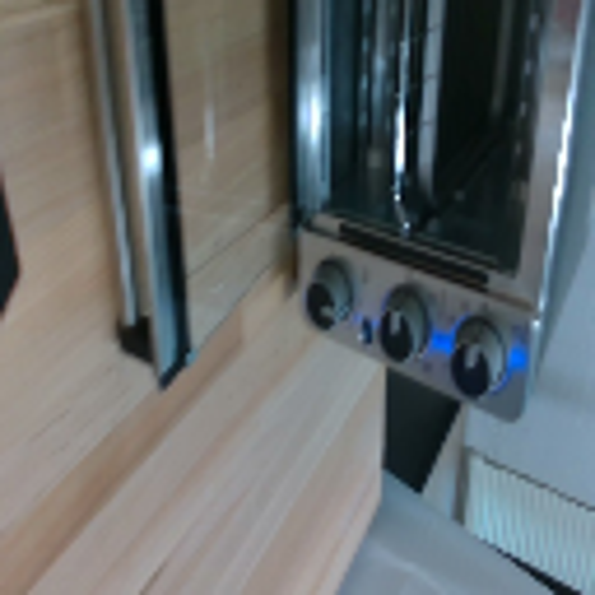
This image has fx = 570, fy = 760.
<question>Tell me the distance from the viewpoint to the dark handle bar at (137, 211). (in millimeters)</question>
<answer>approximately 313 millimeters</answer>
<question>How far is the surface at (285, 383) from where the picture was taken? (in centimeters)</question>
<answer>approximately 56.1 centimeters</answer>
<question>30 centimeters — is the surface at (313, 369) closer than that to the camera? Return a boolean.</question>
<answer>false</answer>
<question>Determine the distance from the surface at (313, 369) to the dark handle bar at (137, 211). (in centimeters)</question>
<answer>approximately 32.6 centimeters</answer>
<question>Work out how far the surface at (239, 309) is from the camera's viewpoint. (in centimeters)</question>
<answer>approximately 47.0 centimeters</answer>
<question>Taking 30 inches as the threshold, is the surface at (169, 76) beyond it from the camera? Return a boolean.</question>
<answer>false</answer>
